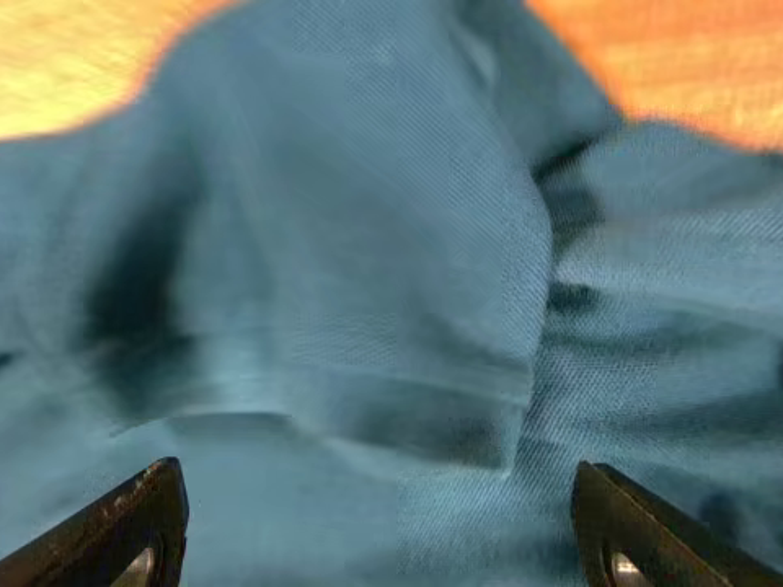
Query: Would the grey cloth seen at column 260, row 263 remain out ahead of the end effector after it moves 4 cm forward? Reply YES or NO.
Result: YES
Query: Which side would I find the grey cloth on relative to my fingers, left or right?
Result: left
